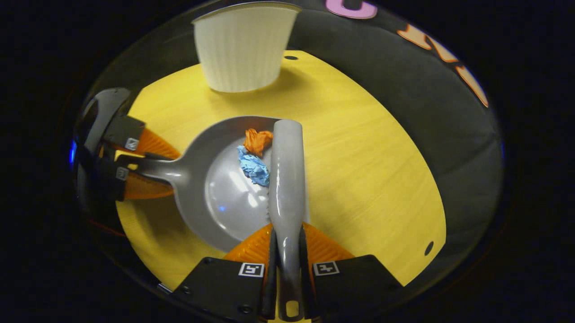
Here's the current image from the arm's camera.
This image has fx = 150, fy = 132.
**Find the depth of the dustpan near (220,188). Give it in inches. Digits only.**
6.7

**Looking at this photo, would you say pixel (244,255) is nearer to the camera than the broom near (286,179)?**
Yes

**Could you estimate how far pixel (362,162) is from the camera in inches? Digits only.**
8.0

**How far into the scene is pixel (290,162), counting from the camera in inches? Digits only.**
5.3

**From this vantage point, how far off is pixel (279,128) in inches? Digits only.**
5.9

